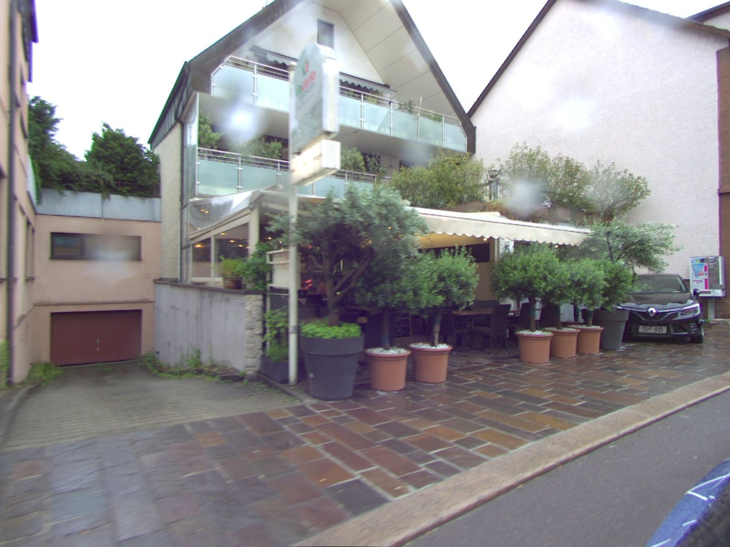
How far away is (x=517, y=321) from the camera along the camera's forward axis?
9.46 meters

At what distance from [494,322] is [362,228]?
3.98 meters

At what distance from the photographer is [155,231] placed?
64.5ft

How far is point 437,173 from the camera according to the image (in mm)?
12396

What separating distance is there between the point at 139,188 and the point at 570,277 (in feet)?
60.6

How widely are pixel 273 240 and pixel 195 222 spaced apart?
805 centimetres

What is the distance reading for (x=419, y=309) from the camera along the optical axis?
5.66 metres

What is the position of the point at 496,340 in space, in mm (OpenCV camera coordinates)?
(2681, 1311, 9475)

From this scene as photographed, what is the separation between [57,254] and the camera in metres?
17.7

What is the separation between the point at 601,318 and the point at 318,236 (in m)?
5.87

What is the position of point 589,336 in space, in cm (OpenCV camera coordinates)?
(388, 105, 813)

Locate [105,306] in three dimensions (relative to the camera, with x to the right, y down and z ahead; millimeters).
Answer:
(-10922, 1344, 18438)

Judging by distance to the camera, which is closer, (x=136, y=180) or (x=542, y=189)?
(x=542, y=189)

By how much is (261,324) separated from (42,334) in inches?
611

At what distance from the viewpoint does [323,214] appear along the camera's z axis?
515 centimetres

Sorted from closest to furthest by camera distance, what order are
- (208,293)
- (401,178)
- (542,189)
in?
(208,293) → (542,189) → (401,178)

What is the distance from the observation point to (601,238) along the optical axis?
9403mm

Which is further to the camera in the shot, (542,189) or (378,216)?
(542,189)

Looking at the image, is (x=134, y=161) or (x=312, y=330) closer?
(x=312, y=330)

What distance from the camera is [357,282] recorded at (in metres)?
5.28

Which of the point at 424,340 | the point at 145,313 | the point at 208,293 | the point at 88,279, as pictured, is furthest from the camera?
the point at 145,313

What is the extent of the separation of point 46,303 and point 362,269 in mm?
17519

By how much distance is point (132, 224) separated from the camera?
19147mm
